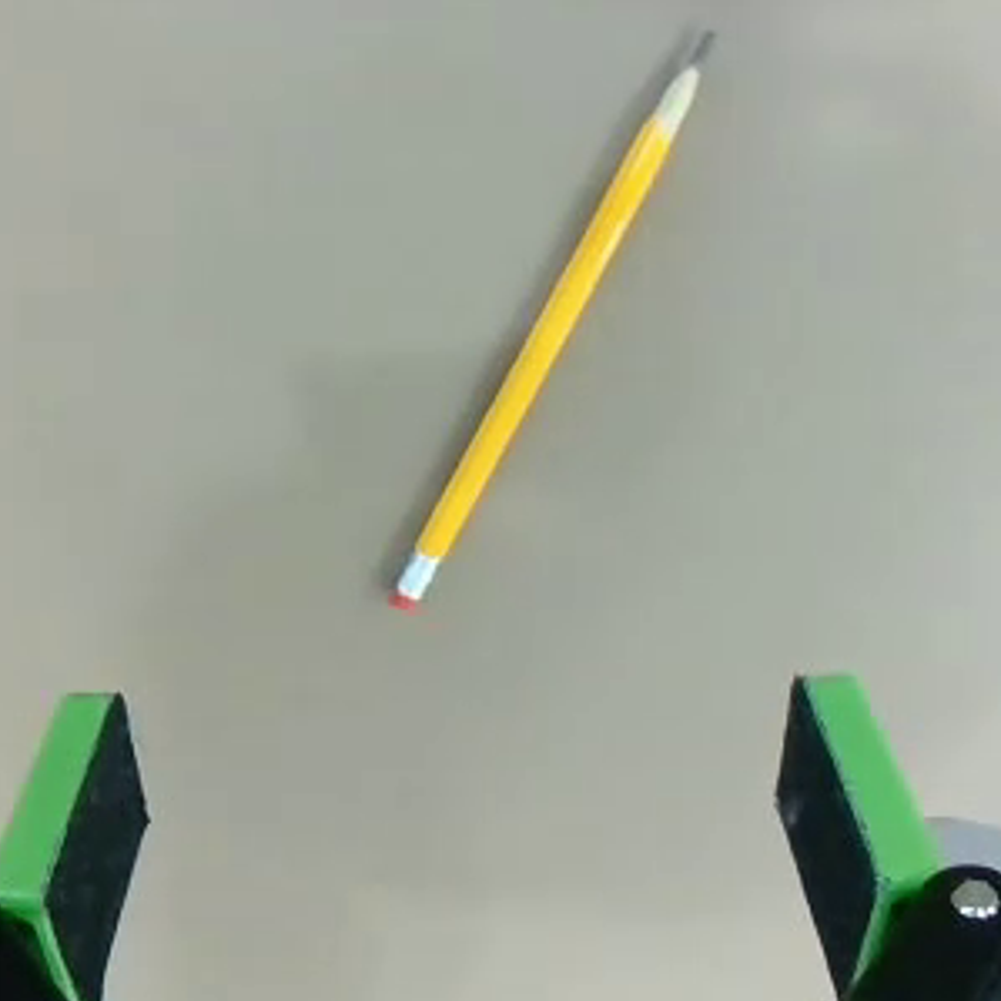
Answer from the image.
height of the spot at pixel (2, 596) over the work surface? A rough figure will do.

0 centimeters

